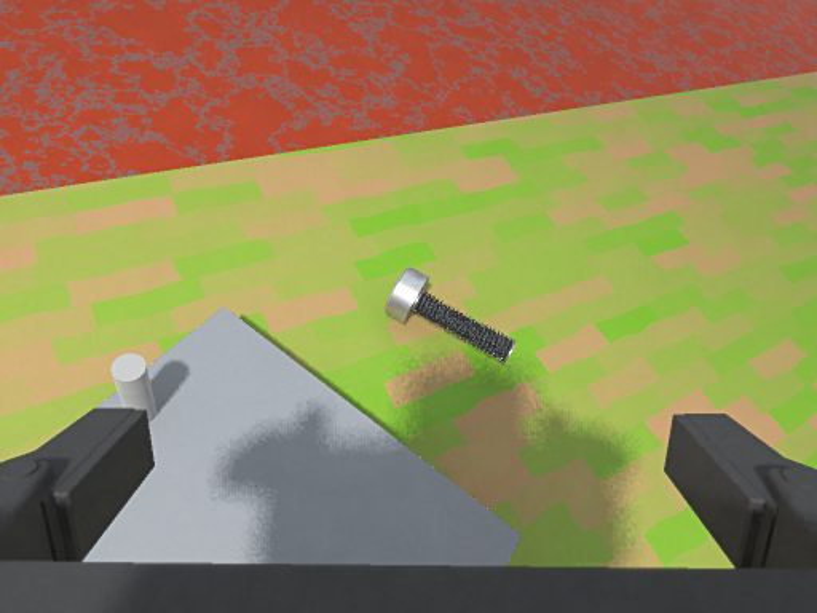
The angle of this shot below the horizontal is 51°.
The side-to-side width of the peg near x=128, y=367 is 1.4 centimetres.
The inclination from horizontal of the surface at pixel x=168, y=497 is 0°.
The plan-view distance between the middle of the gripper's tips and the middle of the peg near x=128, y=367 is 12.5 centimetres.
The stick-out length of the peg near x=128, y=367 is 4.8 centimetres.
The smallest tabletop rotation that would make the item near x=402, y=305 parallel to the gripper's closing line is 26°.
